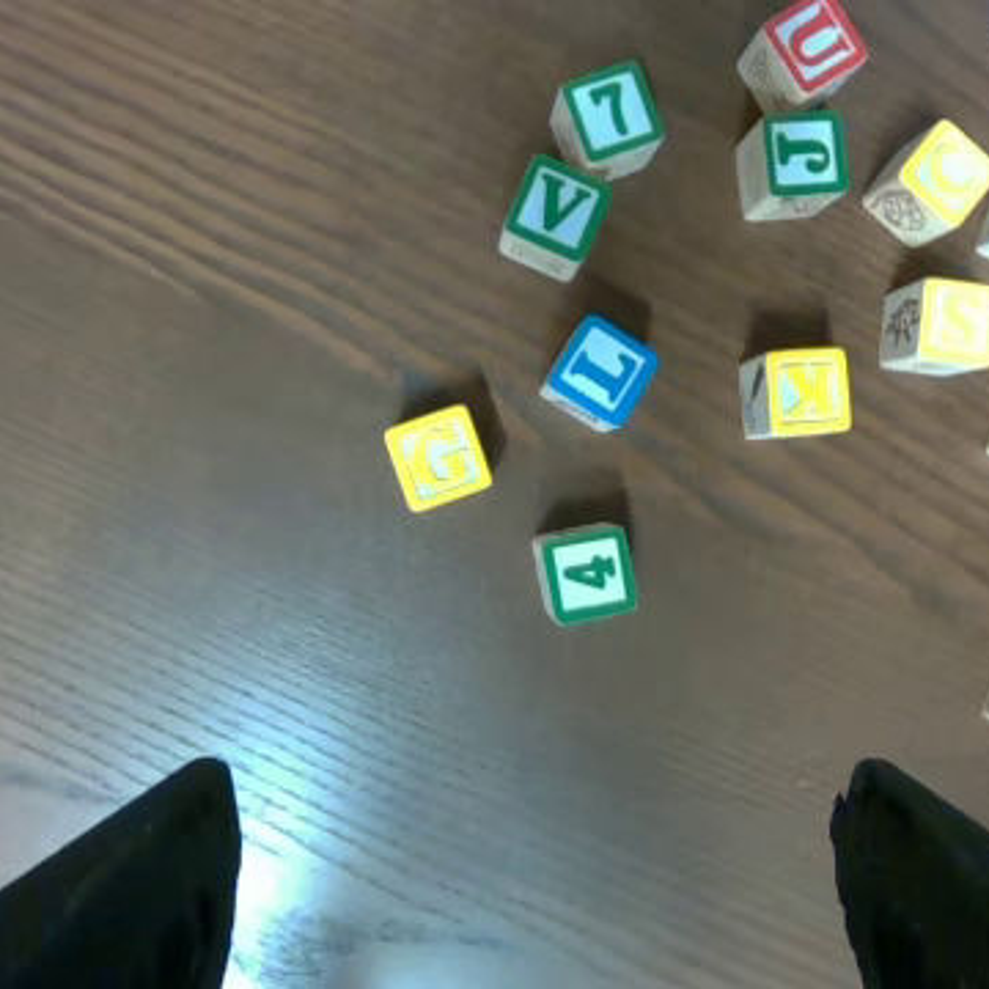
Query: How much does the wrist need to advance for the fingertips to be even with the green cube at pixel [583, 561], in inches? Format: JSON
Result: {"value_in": 7.9}
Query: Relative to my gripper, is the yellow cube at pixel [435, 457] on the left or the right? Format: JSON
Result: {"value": "left"}
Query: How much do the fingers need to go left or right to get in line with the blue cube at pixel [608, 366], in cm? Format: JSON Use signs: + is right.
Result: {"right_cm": 2.7}
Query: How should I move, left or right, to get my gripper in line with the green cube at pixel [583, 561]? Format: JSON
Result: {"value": "right"}
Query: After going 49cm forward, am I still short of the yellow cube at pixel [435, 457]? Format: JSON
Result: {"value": false}
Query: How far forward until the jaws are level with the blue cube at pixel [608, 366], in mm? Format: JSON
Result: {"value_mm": 231}
